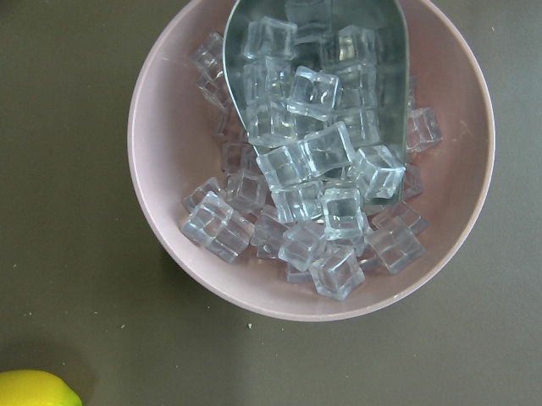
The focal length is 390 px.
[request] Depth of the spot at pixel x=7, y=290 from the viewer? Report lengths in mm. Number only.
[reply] 309
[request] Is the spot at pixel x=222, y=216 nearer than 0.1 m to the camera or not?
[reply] No
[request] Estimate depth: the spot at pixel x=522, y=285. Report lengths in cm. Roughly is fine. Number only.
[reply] 31
